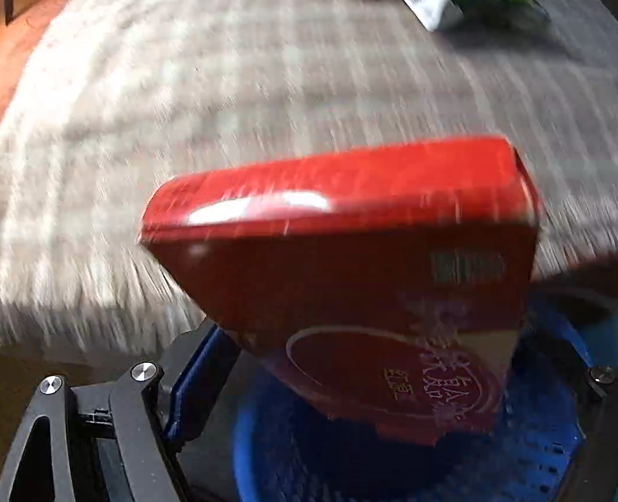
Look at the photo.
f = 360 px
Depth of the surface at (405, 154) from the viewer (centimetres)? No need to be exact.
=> 6 cm
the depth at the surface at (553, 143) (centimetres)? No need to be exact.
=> 19 cm
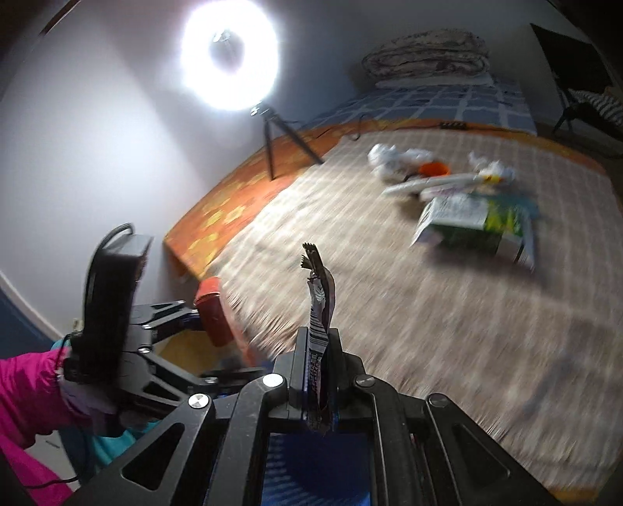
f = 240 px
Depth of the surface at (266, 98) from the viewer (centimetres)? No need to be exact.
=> 85 cm
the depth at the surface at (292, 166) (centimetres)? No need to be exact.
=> 59 cm
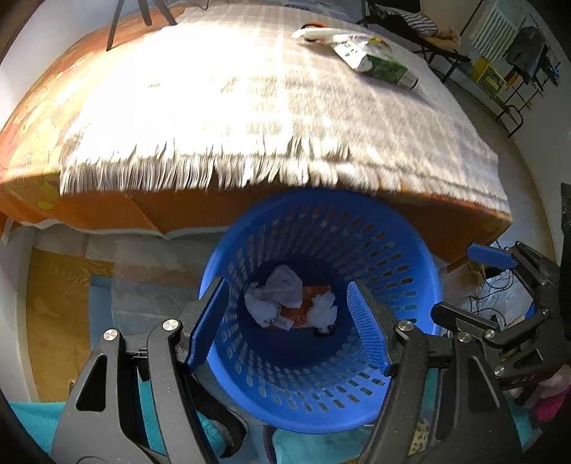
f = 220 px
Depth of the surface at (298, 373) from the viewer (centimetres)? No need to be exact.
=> 29 cm
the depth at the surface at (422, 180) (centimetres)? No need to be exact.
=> 19 cm
